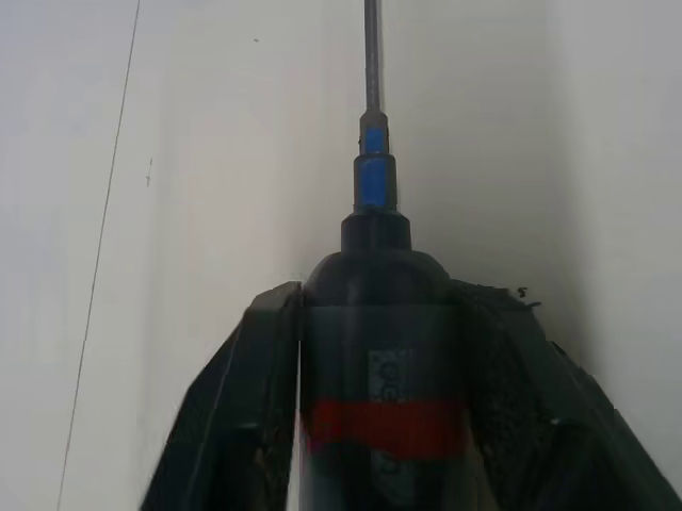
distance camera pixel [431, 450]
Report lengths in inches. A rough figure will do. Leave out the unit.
3
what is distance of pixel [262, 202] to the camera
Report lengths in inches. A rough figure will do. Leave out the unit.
5
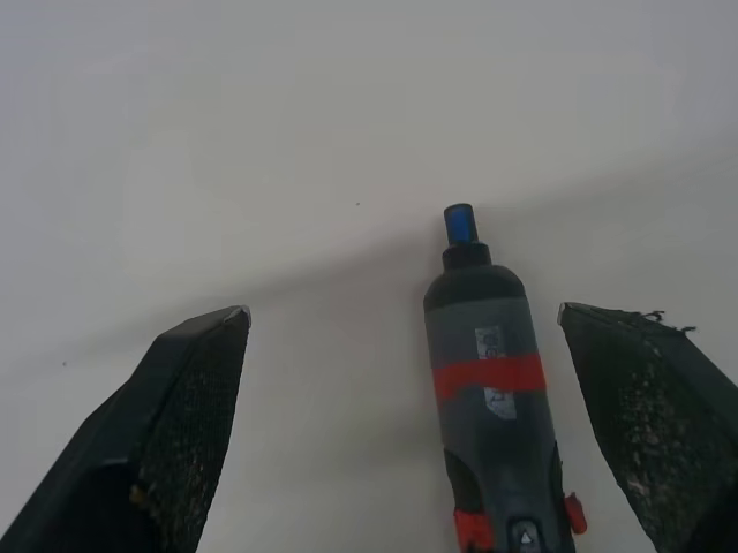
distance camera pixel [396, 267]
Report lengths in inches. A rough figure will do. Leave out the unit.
6
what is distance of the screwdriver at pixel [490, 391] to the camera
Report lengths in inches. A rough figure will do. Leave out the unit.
5
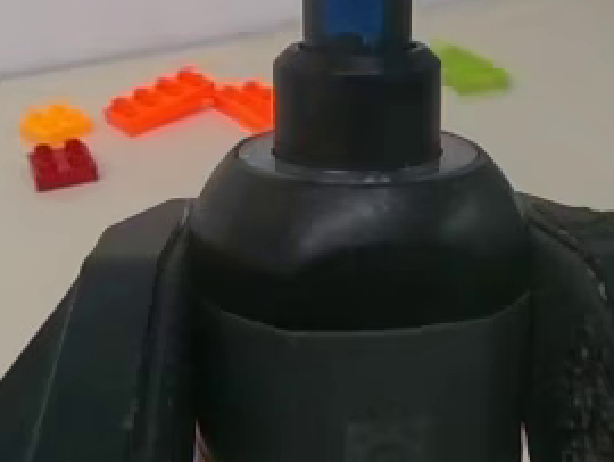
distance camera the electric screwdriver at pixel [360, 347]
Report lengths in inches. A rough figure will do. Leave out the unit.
3
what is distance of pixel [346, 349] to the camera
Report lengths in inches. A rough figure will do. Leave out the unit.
3
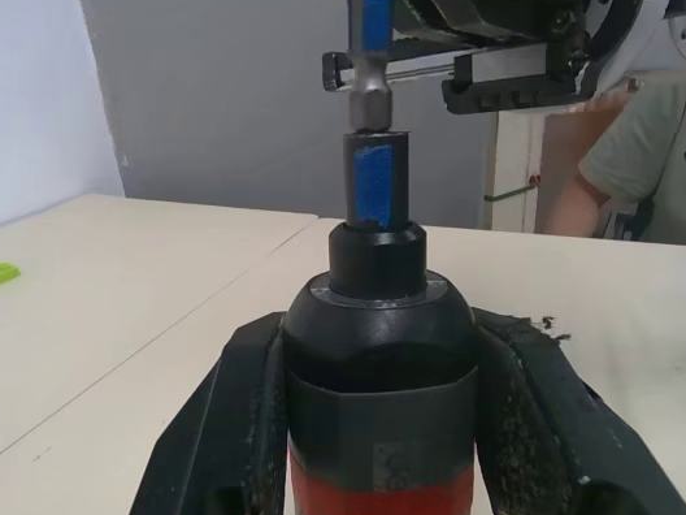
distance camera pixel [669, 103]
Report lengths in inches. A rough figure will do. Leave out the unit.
30
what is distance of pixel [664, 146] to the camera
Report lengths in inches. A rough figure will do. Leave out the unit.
31
